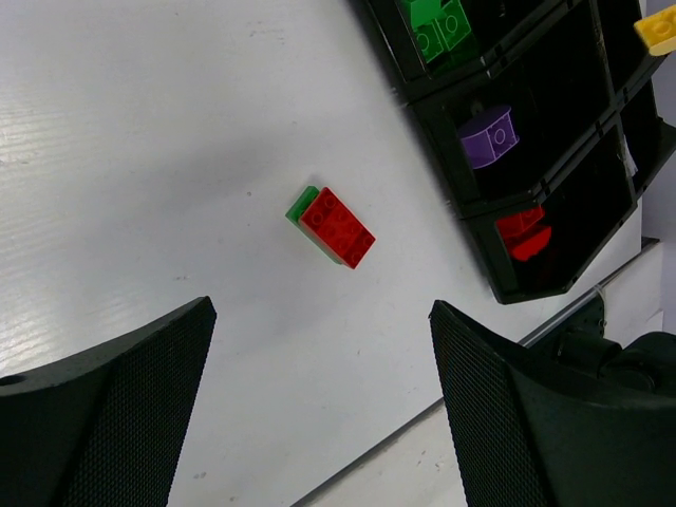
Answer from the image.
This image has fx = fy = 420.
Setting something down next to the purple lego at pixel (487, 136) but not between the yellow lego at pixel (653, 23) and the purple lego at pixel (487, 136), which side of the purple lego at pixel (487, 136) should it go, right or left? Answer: left
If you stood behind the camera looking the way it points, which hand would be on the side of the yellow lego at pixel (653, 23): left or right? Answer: right
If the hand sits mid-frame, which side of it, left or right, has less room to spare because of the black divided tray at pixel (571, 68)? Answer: right
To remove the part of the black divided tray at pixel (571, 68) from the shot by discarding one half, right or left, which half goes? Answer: right
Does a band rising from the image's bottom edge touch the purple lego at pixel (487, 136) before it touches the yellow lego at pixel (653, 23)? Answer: yes
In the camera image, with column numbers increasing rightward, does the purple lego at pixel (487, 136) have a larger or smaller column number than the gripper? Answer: larger
